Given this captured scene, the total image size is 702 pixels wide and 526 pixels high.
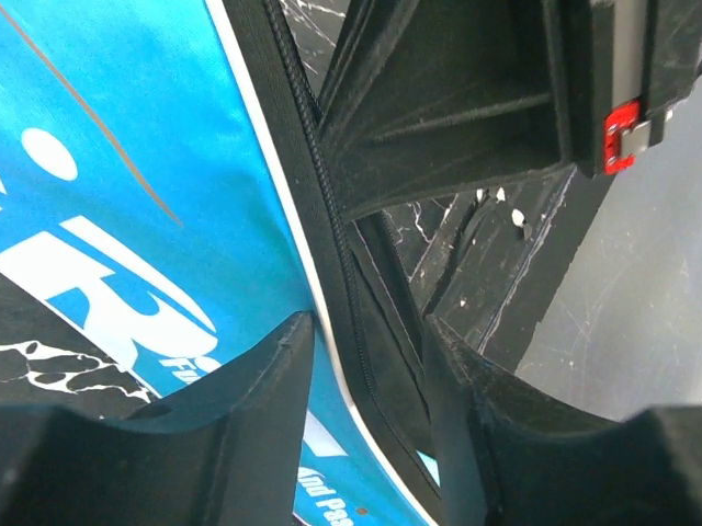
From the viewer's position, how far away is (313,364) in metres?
0.158

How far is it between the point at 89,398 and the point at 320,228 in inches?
8.95

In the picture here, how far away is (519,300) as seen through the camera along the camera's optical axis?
427 millimetres

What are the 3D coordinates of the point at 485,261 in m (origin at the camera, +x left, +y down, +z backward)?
(-0.116, -0.001, -0.405)

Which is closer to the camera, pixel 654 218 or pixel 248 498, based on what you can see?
pixel 248 498

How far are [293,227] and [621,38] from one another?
86mm

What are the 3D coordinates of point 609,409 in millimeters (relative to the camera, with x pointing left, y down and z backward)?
(-296, 168, -526)

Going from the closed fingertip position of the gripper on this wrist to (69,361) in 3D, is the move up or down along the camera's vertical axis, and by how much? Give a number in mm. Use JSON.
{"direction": "down", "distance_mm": 36}

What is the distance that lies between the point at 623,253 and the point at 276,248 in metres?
0.460

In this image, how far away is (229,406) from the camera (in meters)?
0.080

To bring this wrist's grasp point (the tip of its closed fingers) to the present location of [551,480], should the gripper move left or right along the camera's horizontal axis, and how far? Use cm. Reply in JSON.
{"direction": "right", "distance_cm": 1.6}

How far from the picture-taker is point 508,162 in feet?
0.426

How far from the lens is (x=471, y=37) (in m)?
0.110

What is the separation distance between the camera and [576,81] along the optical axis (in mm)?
103

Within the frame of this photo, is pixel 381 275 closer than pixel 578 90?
No

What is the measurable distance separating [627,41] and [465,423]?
8.1cm

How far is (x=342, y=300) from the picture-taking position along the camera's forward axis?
5.52 inches

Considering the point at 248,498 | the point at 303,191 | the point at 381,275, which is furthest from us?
the point at 381,275

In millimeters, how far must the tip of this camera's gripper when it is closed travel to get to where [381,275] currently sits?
19

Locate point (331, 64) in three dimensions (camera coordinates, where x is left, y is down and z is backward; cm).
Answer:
(0.5, -5.2, -12.5)

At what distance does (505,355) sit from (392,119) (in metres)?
0.356

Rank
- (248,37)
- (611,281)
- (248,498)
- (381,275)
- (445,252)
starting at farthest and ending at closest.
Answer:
(611,281) > (445,252) > (381,275) > (248,37) > (248,498)

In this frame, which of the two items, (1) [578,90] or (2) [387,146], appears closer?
(1) [578,90]

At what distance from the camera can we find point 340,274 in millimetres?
137

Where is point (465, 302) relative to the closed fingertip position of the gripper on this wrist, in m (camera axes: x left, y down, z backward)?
(-0.094, 0.015, -0.254)

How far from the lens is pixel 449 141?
13.2cm
